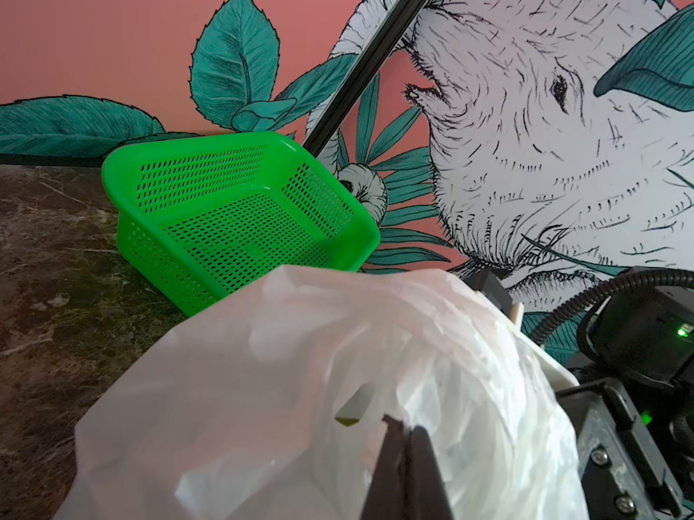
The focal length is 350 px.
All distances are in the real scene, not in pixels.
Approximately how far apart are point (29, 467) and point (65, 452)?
20 mm

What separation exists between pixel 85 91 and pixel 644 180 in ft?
2.61

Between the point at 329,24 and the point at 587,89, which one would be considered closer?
the point at 587,89

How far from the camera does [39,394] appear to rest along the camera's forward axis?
0.32 meters

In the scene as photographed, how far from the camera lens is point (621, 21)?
1.583 ft

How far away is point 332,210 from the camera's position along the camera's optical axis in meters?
0.68

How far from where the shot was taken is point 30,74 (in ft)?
1.39

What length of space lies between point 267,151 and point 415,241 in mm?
334

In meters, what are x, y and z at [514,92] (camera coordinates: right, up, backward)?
(0.304, 0.285, -0.587)

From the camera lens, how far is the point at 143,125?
551 millimetres

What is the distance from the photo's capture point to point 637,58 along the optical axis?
0.48 meters

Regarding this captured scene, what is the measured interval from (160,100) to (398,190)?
17.01 inches

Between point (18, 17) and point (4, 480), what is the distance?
382mm

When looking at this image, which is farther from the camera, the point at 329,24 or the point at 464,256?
the point at 464,256

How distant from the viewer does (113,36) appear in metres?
0.44

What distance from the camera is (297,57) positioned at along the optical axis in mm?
622

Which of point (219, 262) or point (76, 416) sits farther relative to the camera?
point (219, 262)

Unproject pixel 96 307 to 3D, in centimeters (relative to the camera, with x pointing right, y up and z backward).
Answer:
(-24.1, -4.2, -39.1)

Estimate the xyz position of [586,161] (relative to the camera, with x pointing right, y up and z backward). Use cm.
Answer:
(40.9, 15.9, -54.1)

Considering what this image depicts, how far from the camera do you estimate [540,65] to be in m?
0.56

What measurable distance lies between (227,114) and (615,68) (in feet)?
2.12

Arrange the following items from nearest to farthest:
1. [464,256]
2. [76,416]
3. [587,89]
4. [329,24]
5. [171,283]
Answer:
[76,416] → [171,283] → [587,89] → [329,24] → [464,256]

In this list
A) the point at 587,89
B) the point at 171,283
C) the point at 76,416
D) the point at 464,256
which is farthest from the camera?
the point at 464,256
